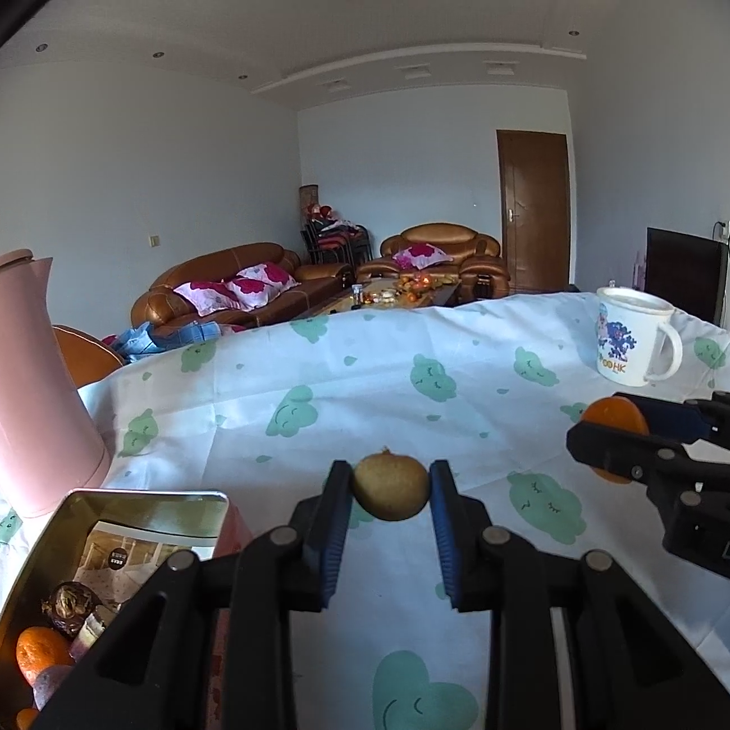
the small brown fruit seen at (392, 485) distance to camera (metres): 0.106
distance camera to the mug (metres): 0.291
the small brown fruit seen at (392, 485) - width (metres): 0.025
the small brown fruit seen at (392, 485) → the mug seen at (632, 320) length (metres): 0.328
